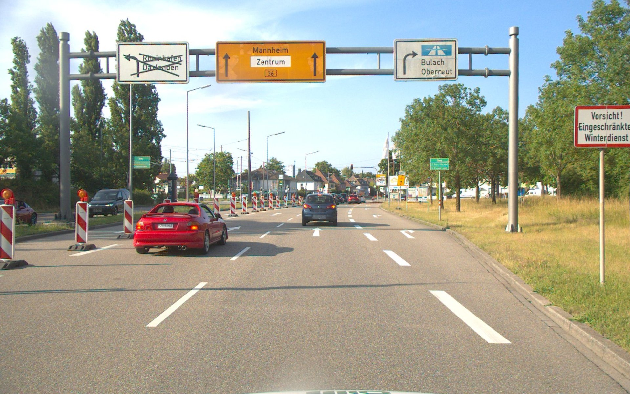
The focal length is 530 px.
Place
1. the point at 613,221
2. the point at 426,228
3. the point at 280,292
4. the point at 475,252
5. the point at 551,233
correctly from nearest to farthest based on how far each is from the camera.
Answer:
the point at 280,292 → the point at 475,252 → the point at 551,233 → the point at 613,221 → the point at 426,228

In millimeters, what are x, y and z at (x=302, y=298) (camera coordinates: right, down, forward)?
(-262, 1460, 7784)

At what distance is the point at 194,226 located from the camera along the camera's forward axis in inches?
473

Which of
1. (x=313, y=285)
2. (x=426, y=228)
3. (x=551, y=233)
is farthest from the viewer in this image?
(x=426, y=228)

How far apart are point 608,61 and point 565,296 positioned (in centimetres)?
1592

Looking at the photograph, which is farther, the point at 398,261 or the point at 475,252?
the point at 475,252

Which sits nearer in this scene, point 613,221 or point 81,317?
point 81,317

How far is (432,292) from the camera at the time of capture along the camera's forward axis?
27.4 ft

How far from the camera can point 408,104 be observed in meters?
42.6

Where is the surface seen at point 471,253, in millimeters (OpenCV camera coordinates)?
(3958, 1496, 13876)

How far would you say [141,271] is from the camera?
10108mm

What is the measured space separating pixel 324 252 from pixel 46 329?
8.55 meters

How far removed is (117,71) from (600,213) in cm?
2131

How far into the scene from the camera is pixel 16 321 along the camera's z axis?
615cm

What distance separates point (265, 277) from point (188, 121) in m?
30.5

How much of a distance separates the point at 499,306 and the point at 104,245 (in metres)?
11.0

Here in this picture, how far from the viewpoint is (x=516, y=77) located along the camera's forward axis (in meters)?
19.5

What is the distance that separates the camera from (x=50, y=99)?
77220 millimetres

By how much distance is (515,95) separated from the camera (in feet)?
66.0

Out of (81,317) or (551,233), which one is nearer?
(81,317)

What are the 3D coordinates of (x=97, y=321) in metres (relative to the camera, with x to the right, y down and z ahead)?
(-2.61, 1.43, 6.23)

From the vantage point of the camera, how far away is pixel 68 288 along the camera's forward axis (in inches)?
324

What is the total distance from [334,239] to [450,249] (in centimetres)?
410
